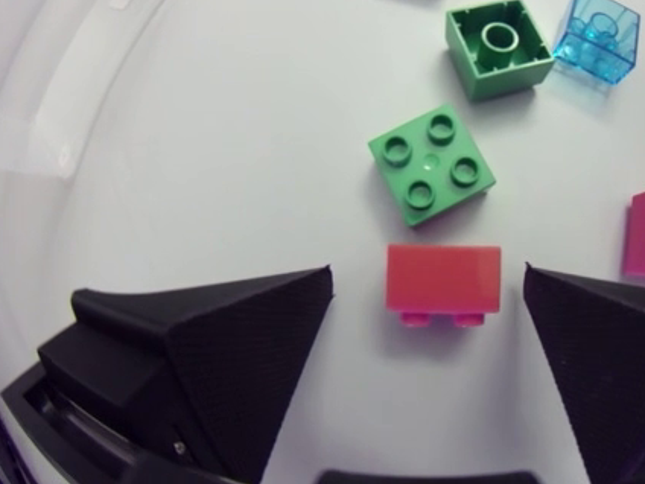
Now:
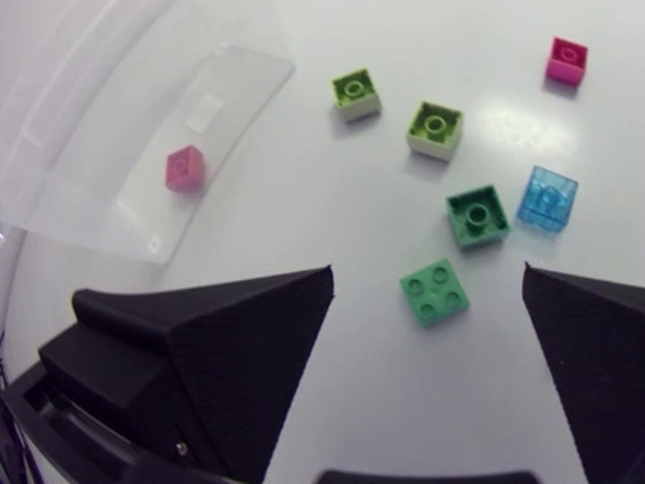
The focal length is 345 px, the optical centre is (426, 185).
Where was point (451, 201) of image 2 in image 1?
[455, 17]
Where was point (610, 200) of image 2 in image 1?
out of view
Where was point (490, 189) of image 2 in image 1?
[517, 3]
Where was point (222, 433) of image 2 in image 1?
on the gripper
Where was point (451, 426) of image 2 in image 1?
[464, 395]
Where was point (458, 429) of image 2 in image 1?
[476, 399]
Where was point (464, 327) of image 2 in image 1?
[483, 227]
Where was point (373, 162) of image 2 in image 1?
out of view
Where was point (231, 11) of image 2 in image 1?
out of view
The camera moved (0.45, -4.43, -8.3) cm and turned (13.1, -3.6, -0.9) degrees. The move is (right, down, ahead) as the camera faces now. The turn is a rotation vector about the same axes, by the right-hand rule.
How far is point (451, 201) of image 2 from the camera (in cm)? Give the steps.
In image 1: (455, 17)
Lens distortion: too large to triangulate
Estimated depth: about 21.5 cm
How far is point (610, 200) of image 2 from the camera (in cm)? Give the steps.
In image 1: out of view, so can't triangulate
Estimated depth: about 22.5 cm
